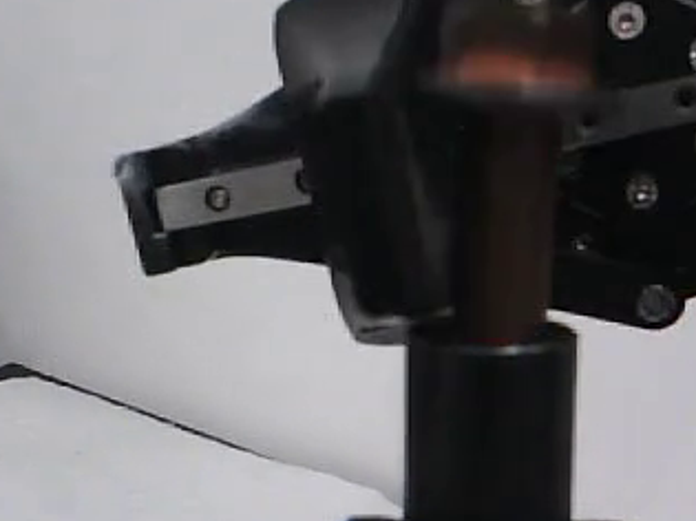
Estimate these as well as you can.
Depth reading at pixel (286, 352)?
Around 78.8 cm.

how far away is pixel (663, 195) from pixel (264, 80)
Around 58.0 cm.

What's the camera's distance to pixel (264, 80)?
Around 73.2 cm.

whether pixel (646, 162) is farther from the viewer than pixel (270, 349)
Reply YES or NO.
NO.

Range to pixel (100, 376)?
Around 84.5 cm.

